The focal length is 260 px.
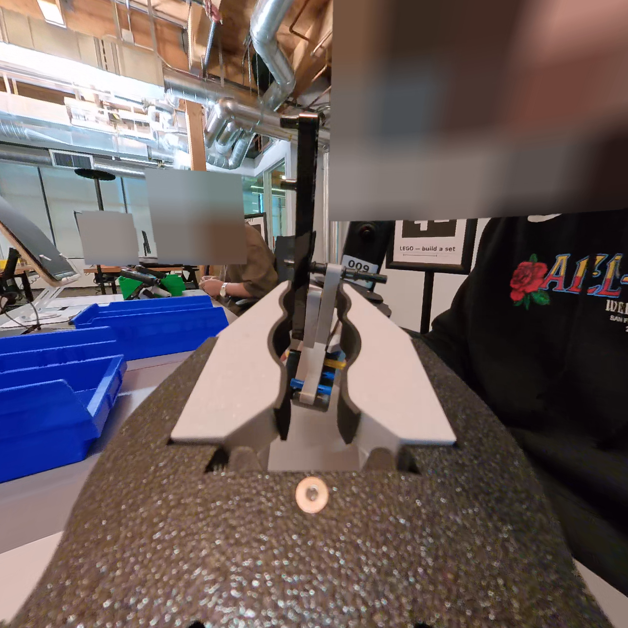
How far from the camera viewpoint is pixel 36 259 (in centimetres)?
79.0

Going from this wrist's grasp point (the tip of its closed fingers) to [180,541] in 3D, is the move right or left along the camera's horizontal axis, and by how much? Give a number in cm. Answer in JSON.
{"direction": "left", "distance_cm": 2.2}

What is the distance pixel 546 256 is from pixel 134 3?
4.446 meters

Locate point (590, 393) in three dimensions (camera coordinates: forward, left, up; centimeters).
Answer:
(25.4, -26.7, -7.7)

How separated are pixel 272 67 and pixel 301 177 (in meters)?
3.332

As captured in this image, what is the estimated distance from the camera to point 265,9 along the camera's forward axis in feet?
6.339

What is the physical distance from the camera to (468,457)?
0.198 feet

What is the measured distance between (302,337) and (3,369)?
50.7cm

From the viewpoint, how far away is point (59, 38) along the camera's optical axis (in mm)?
2302

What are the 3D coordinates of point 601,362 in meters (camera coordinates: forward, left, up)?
(0.248, -0.270, -0.046)

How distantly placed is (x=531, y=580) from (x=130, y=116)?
19.208ft

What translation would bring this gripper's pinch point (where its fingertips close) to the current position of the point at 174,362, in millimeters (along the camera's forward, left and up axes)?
(409, 297, -117)

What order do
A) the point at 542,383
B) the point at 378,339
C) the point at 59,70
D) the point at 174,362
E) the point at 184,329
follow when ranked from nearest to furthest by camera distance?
the point at 378,339 < the point at 542,383 < the point at 174,362 < the point at 184,329 < the point at 59,70

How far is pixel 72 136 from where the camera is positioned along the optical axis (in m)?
4.382

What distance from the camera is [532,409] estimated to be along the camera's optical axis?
0.988 feet

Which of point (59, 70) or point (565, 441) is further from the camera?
point (59, 70)

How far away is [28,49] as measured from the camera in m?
2.228

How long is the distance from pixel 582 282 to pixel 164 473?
0.375m

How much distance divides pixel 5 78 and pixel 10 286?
2813mm

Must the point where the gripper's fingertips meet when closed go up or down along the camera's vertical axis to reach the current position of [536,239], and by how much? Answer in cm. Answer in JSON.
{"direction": "up", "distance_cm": 7.4}

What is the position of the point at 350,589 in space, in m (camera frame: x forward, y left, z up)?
(0.040, -0.005, -0.041)

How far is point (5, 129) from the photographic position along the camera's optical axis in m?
4.038

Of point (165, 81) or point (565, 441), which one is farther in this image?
point (165, 81)

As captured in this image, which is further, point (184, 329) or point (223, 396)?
point (184, 329)

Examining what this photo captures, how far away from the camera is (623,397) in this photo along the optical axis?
0.232 m

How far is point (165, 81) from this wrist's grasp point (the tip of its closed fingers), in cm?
386.8

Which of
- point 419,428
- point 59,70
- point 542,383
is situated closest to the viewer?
point 419,428
